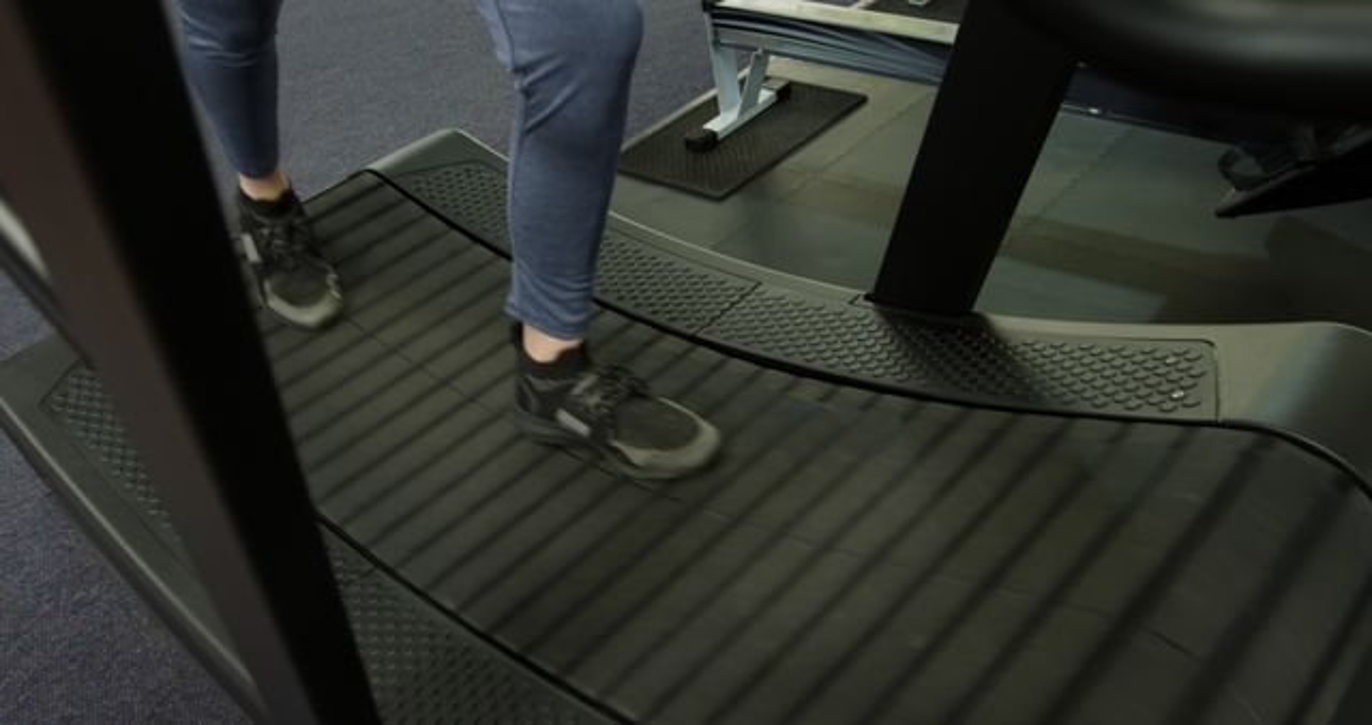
How wide does the black sneaker at (609, 417) measure?
about 0.11 m
Actual length of the black sneaker at (609, 417), please.
about 0.27 m
What distance separates the black sneaker at (609, 417) from the camera?
about 1.81 m
depth check: the sneaker sole at (584, 442) vs the black gym mat at (736, 146), which is farther
the black gym mat
